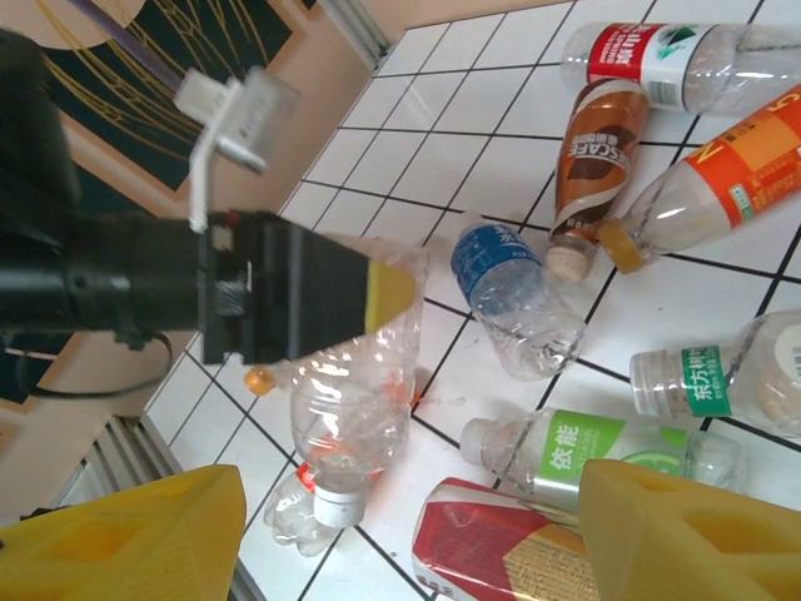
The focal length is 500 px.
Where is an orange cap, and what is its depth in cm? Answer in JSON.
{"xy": [616, 241], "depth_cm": 34.7}
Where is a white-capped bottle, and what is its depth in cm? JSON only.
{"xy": [746, 378], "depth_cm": 25.5}
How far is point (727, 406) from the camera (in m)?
0.26
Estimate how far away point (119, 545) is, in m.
0.07
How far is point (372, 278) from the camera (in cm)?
21.8
